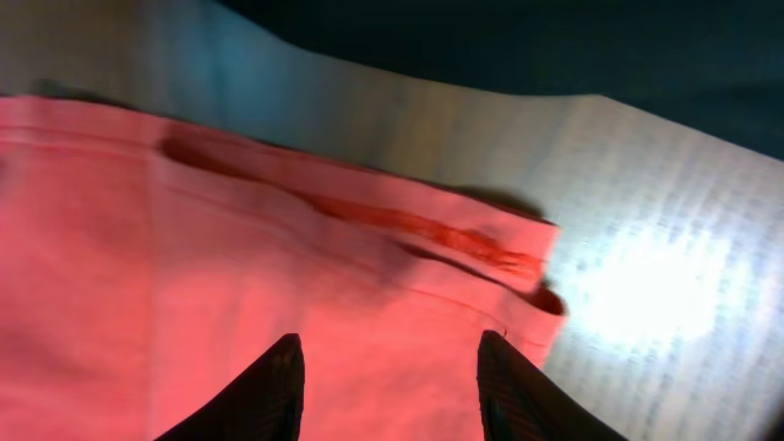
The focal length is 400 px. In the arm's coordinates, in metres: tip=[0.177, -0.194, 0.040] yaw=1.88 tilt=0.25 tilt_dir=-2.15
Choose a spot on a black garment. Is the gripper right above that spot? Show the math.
Black garment: at (681, 56)
Going straight down, the gripper lands at: (411, 281)
Offset right in the image ≈ 0.076 m
Offset up in the image ≈ 0.076 m
Image right, in the arm's axes = (cos(yaw), sin(yaw)) = (cos(1.88), sin(1.88)) = (-0.304, 0.953)
Image up, in the arm's axes = (-sin(yaw), cos(yaw)) = (-0.953, -0.304)
Move = offset right · image right + offset up · image up = 0.076 · (-0.304, 0.953) + 0.076 · (-0.953, -0.304) = (-0.096, 0.049) m
New position = tip + move = (0.177, -0.194) + (-0.096, 0.049) = (0.081, -0.145) m
Distance to move = √((-0.096)² + 0.049²) = 0.108 m
Lined up (within 0.02 m)? 0.108 ≥ 0.02, so no
